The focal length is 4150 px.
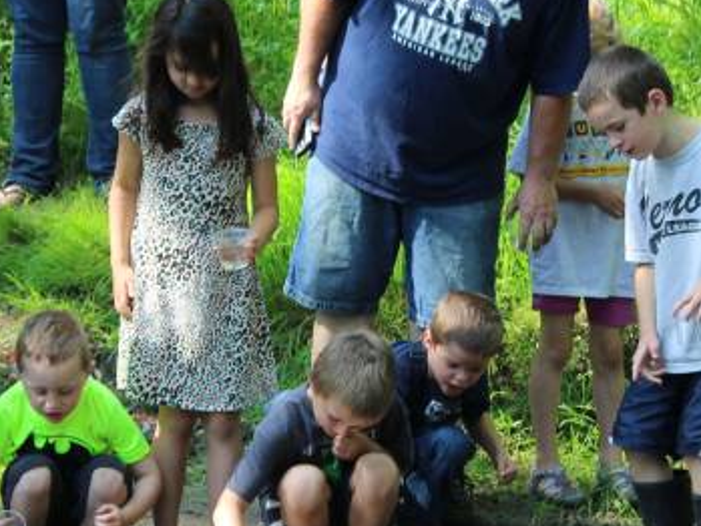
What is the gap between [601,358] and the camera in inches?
526

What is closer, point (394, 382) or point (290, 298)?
point (394, 382)

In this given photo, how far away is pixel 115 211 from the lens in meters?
12.3

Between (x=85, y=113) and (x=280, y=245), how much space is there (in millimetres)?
2542

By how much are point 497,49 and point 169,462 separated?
1.55 metres

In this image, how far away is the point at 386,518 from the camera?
11460 millimetres

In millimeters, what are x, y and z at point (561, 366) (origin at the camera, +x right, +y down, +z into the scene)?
(683, 335, 13451)

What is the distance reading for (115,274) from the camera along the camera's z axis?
12267 mm

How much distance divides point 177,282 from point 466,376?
3.00ft

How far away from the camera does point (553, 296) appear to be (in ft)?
43.4

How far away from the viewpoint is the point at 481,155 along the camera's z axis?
40.1 ft

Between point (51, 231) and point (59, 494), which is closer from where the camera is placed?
point (59, 494)

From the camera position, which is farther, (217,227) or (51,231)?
(51,231)

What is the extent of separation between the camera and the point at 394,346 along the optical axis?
12.5m

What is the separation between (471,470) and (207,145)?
2070 mm

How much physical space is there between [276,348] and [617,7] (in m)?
3.71

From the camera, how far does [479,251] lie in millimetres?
12309

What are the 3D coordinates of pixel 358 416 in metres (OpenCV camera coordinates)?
(0.02, 0.41, 11.01)

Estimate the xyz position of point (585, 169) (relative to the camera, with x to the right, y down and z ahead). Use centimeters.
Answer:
(75, -30, 1325)

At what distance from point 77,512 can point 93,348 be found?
10.3ft

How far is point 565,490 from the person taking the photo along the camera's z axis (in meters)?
13.3
